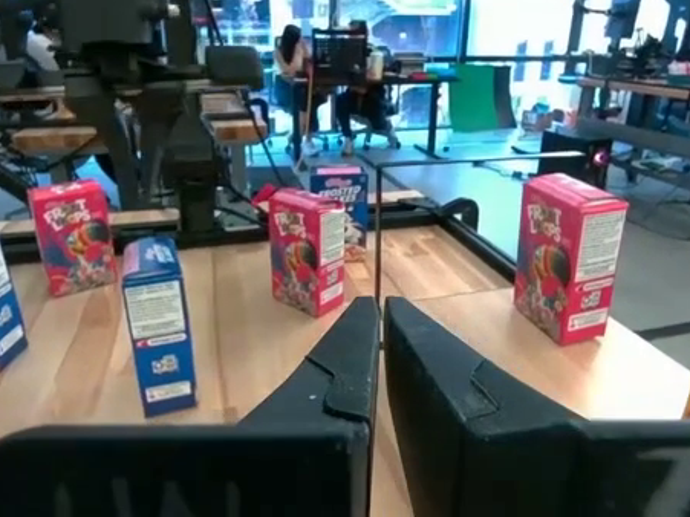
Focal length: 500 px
the red box near (571, 224) real width - 7.8 centimetres.
the blue cereal box near (153, 288) maximum length - 13.7 centimetres.
the red box near (571, 224) length estimate - 13.0 centimetres.
